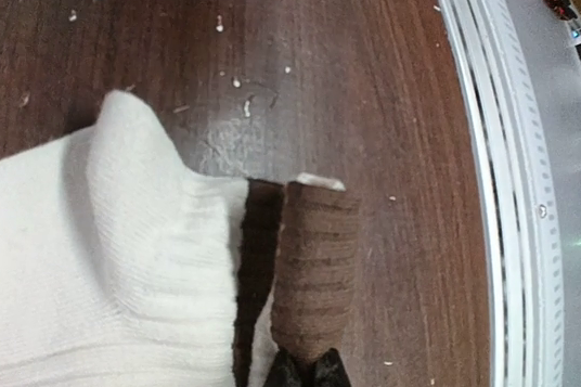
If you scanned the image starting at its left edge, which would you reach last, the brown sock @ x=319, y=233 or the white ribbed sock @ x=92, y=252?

the brown sock

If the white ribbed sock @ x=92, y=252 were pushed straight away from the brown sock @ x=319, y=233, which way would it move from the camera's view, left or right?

left

